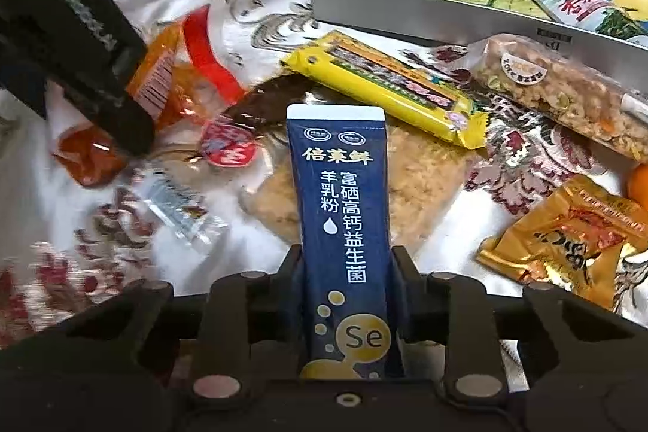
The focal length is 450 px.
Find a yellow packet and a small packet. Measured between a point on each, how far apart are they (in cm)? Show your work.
Yellow packet: pixel (351, 67), depth ≈ 23.0 cm
Small packet: pixel (584, 100), depth ≈ 22.5 cm
Gap across the image ≈ 13.1 cm
Depth gap = 23.0 - 22.5 = 0.5 cm
Straight-line distance = √(gap across the image² + depth gap²) = √(13.1² + 0.5²) = 13.1 cm
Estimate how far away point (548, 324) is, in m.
0.072
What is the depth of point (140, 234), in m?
0.171
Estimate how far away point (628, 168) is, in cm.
23.7
